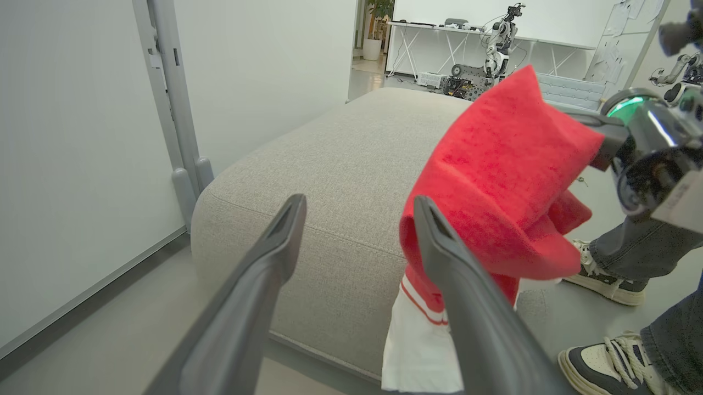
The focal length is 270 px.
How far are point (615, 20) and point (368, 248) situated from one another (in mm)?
3539

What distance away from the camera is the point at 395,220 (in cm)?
35.5

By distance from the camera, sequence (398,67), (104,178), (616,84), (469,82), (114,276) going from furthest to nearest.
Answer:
1. (398,67)
2. (469,82)
3. (616,84)
4. (114,276)
5. (104,178)

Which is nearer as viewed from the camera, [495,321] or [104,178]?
[495,321]

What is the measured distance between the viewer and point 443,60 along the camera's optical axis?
361.9 centimetres

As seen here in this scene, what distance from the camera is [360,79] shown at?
12.487 ft

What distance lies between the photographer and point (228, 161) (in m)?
0.779

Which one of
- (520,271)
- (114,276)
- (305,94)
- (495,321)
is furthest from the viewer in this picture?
(305,94)

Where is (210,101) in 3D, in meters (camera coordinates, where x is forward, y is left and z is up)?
(0.665, 0.355, 0.219)

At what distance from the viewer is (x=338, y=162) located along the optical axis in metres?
0.459

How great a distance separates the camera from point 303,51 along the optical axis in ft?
3.171

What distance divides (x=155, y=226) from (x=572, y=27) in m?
3.998

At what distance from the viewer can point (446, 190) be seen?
0.120 m

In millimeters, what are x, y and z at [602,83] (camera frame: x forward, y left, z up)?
(2454, -2396, 1014)

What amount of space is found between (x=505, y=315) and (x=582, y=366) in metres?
0.664

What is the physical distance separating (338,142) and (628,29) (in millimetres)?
3103

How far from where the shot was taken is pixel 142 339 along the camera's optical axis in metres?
0.506

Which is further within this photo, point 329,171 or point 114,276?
point 114,276

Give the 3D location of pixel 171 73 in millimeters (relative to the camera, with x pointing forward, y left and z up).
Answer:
(558, 385, 246)

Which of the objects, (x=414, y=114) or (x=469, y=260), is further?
(x=414, y=114)

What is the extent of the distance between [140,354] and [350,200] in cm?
50.6

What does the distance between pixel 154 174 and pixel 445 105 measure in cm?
82.5

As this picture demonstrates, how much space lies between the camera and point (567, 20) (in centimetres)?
275.6
